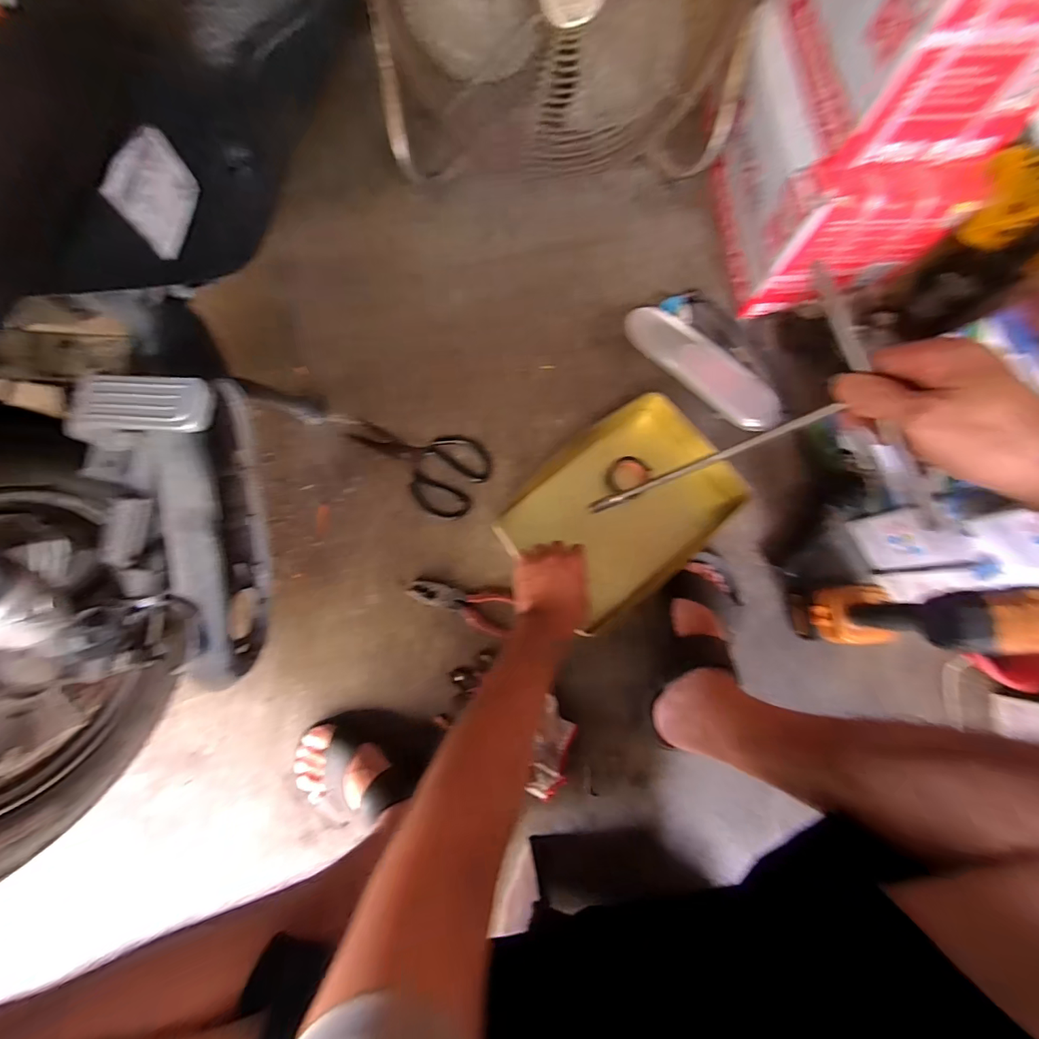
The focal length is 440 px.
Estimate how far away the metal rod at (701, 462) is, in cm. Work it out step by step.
Edge pixels: (591, 509), (840, 406)
Physical span: about 26.2 cm
Apparent span = sqrt((840 - 591)^2 + (509 - 406)^2) = 269 px
Distance = focal length * physical span / apparent span = 440 * 26.2 / 269 = 42.9 cm
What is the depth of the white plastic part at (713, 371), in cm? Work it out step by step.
Edge pixels: (638, 306), (782, 421)
Physical span: about 28.2 cm
Apparent span = sqrt((782 - 638)^2 + (421 - 306)^2) = 184 px
Distance = focal length * physical span / apparent span = 440 * 28.2 / 184 = 67.4 cm
